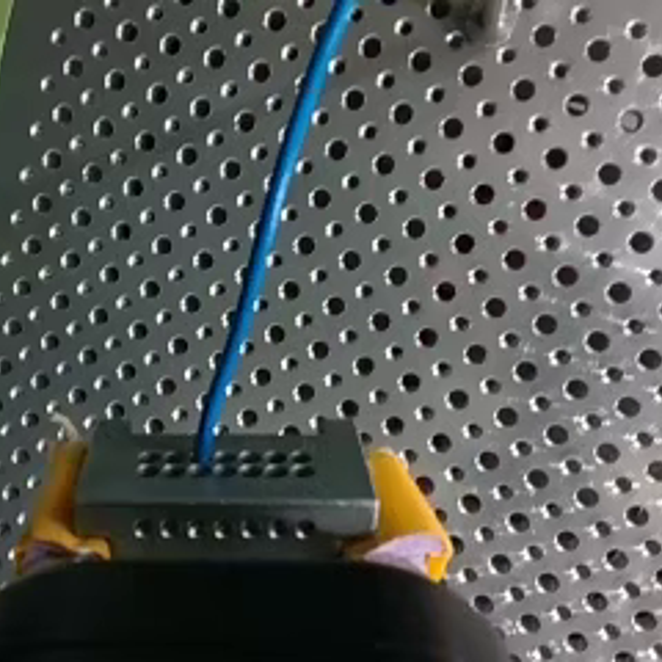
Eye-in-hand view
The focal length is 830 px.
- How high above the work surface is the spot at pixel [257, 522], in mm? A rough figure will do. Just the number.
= 244
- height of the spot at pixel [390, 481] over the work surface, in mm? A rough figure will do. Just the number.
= 228
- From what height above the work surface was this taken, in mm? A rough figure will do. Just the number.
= 348
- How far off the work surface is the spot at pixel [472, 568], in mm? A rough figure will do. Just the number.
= 0
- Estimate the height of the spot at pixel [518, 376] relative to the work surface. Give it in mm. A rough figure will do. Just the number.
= 0
